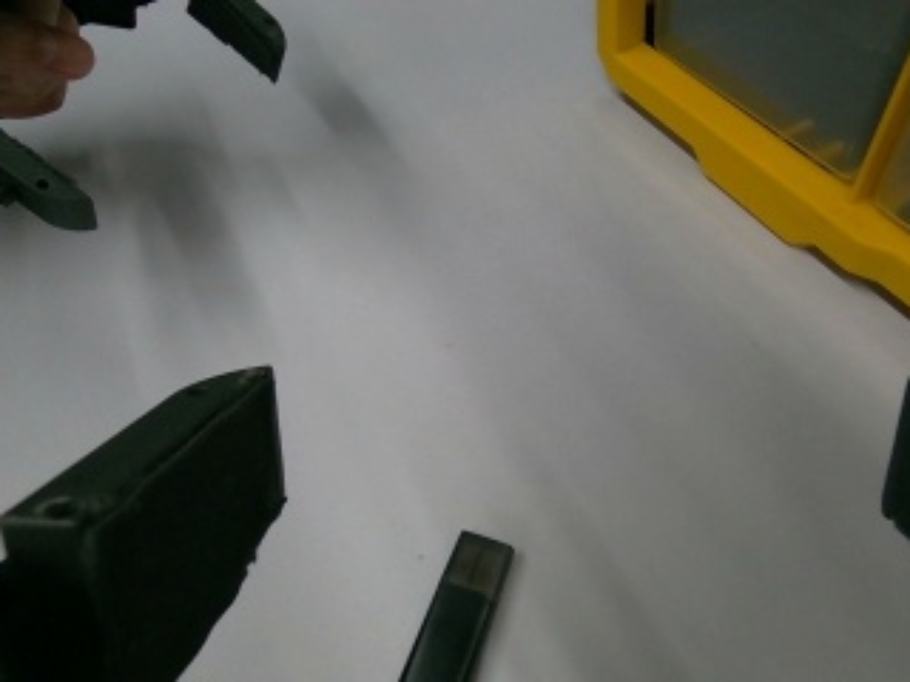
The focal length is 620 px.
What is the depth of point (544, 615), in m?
0.165
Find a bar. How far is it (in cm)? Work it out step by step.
Location: (459, 609)
Opposite edges: (430, 602), (488, 626)
Size in pixels = √((488 - 430)² + (626 - 602)²) = 63 px
Actual size ≈ 1.6 cm
Depth = focal length · actual size / size in pixels = 620 · 1.6 / 63 = 15.7 cm
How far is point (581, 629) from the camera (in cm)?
16.2
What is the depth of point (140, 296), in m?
0.251
